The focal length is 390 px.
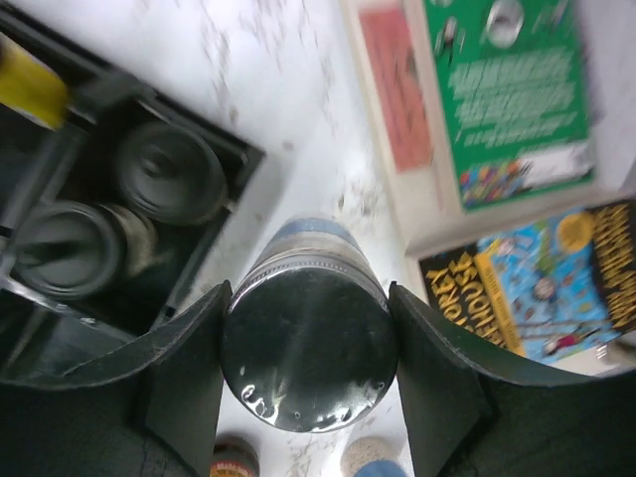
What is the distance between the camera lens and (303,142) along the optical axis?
37.0cm

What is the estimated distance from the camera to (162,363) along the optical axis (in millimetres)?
80

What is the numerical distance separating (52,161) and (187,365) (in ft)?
0.78

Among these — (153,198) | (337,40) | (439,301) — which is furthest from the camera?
(337,40)

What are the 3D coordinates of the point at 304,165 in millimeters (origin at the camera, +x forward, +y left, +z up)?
(371, 11, 70)

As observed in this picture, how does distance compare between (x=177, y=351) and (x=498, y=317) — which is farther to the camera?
(x=498, y=317)

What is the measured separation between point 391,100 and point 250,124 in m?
0.13

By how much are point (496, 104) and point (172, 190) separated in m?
0.25

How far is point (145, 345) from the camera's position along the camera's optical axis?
89 millimetres

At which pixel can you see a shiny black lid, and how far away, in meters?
(308, 358), 0.117 meters

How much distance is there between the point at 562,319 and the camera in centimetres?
33.1

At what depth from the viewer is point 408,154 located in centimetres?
31.1

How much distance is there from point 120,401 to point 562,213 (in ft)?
1.15

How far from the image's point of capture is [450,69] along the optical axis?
0.951ft

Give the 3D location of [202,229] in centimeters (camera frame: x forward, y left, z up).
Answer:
(35.6, 10.4, 0.9)

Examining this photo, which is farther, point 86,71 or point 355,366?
point 86,71

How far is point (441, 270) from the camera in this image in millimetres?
304

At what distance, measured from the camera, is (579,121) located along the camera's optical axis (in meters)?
0.31
